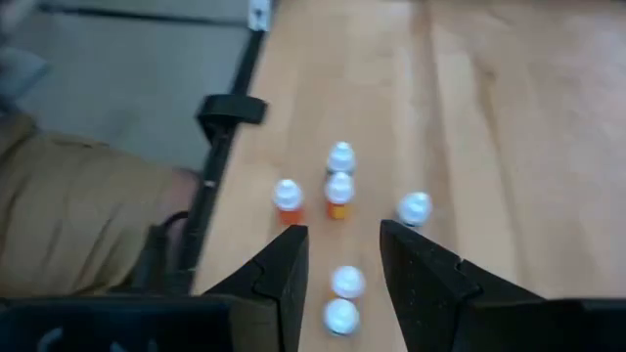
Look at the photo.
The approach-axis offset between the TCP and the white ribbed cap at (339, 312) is 4 centimeters.
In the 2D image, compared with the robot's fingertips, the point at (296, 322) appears lower.
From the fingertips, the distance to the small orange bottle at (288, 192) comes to 10 centimeters.
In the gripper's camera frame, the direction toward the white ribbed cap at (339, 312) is down.
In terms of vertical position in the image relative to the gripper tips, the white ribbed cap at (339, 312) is further down.
